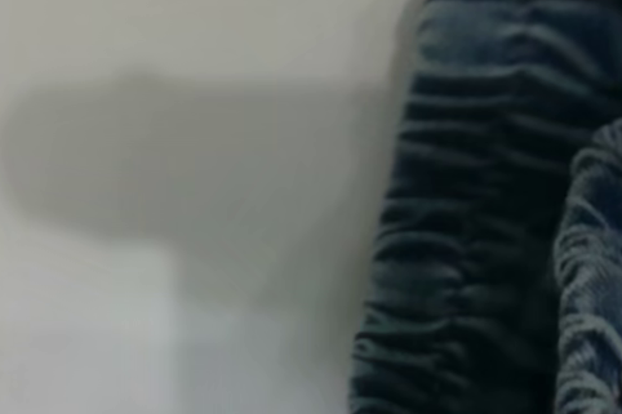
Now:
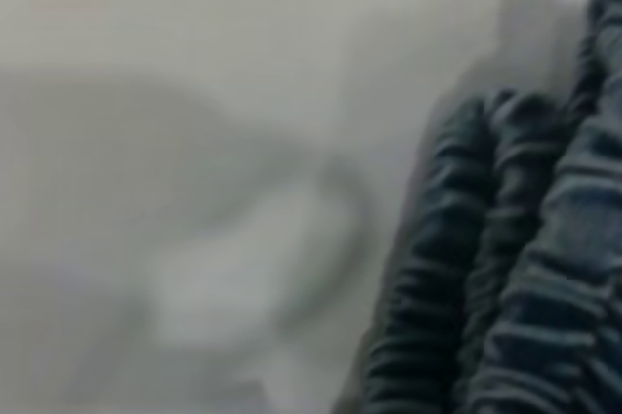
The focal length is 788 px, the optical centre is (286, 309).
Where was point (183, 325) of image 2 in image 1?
out of view
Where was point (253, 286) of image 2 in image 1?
out of view
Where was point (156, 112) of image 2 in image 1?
out of view
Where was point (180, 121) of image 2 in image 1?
out of view
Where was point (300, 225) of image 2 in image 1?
out of view
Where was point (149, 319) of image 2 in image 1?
out of view
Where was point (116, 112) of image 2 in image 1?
out of view
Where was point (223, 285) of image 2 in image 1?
out of view
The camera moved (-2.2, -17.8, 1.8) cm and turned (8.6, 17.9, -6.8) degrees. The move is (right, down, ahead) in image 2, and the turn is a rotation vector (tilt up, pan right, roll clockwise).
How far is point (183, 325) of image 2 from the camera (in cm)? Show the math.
Same point in image 1: out of view, so can't triangulate
Depth ≈ 13.7 cm
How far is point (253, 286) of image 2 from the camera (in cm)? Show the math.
Same point in image 1: out of view, so can't triangulate
Depth ≈ 14.3 cm
